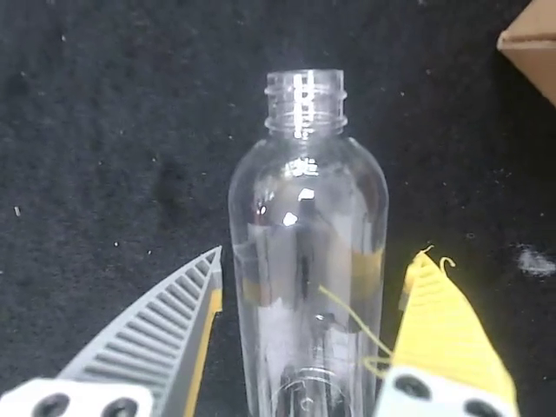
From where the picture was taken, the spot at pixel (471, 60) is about 113 millimeters away.
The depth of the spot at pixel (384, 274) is 137 millimeters.
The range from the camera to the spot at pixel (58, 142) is 123 millimeters.
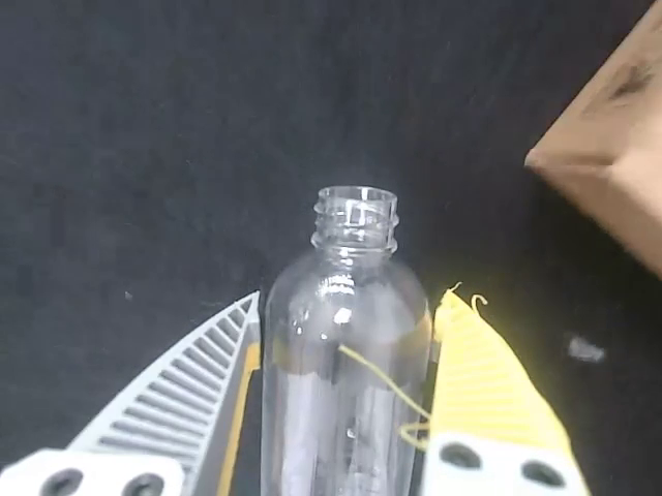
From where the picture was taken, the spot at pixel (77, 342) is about 187 millimeters away.
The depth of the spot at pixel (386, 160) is 166 millimeters.
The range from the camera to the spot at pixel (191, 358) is 101 millimeters.
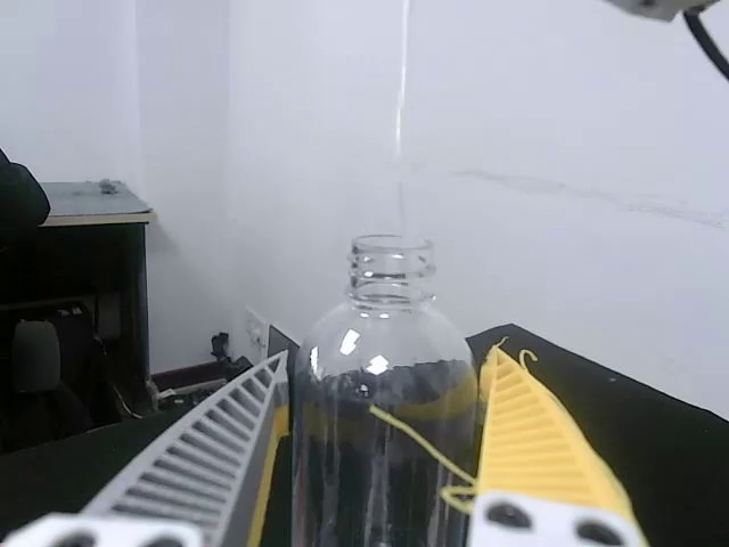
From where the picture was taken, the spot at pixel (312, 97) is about 1183 millimeters away.
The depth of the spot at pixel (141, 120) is 1619 millimeters.
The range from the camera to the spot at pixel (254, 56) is 1394 millimeters.
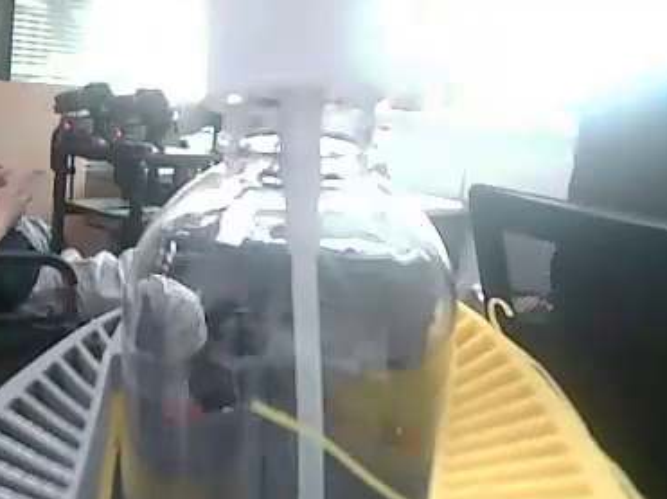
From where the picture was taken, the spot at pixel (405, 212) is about 107 millimeters away.
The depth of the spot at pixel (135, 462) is 107 millimeters.
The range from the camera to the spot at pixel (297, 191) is 101 millimeters.
